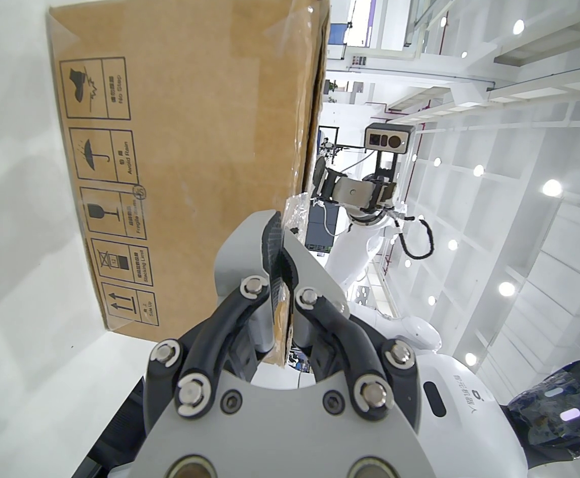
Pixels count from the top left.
What distance is there between point (515, 30) and point (499, 291), in centimetres? Leave out the unit.
414
Does point (449, 321) appear closer to the camera than point (499, 291) in this picture?
No.
Let me know the depth of point (518, 86). Give it in centimetres. Leave out the unit.
344
Could you work out the distance between point (458, 338) and point (461, 145), in centimetres? Leave out the unit.
404
